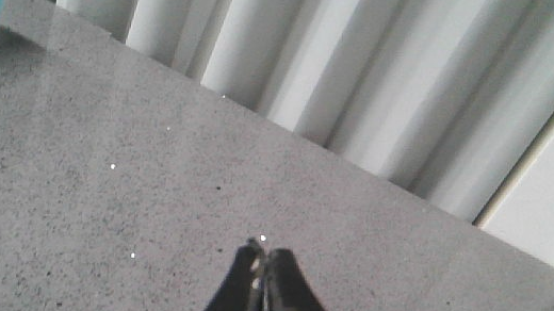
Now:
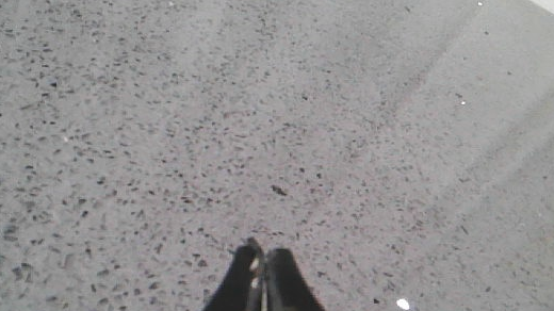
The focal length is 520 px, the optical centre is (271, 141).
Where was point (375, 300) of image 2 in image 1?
out of view
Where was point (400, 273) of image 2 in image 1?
out of view
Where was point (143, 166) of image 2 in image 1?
out of view
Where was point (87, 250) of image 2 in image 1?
out of view
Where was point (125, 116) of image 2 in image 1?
out of view
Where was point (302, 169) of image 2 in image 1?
out of view
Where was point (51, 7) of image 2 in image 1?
out of view
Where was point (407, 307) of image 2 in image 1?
out of view
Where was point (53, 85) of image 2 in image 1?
out of view
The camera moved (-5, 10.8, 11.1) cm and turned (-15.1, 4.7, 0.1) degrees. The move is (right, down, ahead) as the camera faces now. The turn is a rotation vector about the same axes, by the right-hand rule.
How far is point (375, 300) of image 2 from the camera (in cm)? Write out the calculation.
In image 1: out of view, so can't triangulate
Depth ~ 17.3 cm
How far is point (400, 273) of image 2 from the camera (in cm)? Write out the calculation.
In image 1: out of view, so can't triangulate
Depth ~ 18.7 cm
